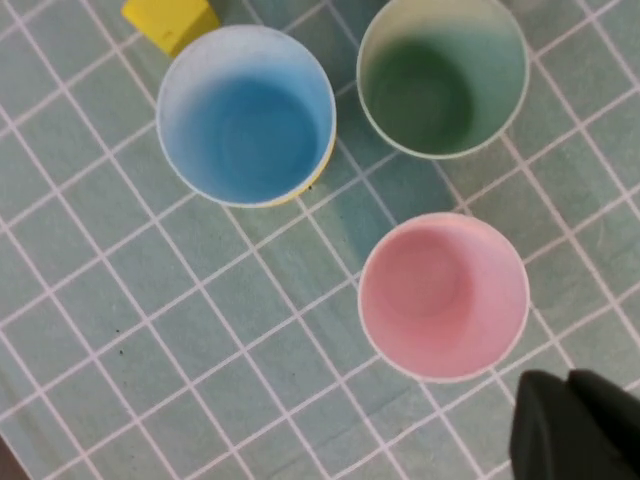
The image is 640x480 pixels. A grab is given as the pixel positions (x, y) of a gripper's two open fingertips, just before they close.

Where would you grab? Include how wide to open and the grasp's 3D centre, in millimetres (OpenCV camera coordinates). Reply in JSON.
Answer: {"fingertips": [[162, 162], [313, 49]], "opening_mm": 90, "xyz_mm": [-36, -68, 289]}

